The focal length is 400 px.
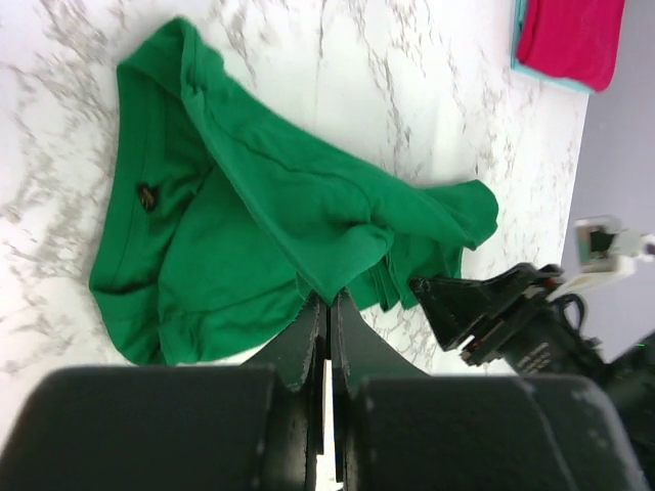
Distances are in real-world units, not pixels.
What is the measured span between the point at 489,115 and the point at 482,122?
0.64 inches

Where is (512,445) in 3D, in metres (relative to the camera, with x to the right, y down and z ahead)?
(0.013, 0.015, 0.030)

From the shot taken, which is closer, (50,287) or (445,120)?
(50,287)

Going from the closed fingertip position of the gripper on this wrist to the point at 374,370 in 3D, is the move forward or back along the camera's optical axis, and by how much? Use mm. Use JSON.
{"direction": "back", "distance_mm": 74}

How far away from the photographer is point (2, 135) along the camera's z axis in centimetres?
21.6

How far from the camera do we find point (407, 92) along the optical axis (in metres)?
0.391

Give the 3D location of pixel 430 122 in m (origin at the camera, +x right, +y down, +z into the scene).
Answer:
(0.101, -0.130, 0.417)

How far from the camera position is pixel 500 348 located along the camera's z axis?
316 mm

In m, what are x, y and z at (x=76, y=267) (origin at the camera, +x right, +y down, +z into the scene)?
(-0.161, 0.013, 0.248)

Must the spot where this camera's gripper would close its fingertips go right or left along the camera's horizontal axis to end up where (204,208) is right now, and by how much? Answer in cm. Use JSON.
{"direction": "left", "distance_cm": 8.9}

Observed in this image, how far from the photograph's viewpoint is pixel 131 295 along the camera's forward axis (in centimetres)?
26.3

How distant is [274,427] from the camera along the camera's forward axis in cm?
3.8

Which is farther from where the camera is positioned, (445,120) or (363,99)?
(445,120)

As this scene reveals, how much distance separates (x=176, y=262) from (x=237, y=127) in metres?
0.104

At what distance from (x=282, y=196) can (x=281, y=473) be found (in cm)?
27.8

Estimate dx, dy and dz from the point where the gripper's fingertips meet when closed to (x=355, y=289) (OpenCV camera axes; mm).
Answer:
(23, 22, 236)

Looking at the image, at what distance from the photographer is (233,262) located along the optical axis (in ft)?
0.990

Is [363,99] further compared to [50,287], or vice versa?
[363,99]

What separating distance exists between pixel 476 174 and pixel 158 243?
0.370 m

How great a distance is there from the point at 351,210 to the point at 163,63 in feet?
0.565

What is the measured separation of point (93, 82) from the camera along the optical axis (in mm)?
237

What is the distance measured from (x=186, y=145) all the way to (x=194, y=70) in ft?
0.159

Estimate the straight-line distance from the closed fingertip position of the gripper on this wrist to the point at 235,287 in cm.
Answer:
17.5

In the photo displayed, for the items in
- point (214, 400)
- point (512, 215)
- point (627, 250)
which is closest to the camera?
point (214, 400)

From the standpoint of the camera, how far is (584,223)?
286mm

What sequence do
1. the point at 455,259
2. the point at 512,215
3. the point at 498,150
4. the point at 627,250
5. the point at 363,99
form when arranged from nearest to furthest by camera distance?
1. the point at 627,250
2. the point at 363,99
3. the point at 455,259
4. the point at 498,150
5. the point at 512,215

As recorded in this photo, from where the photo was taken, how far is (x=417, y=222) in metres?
0.386
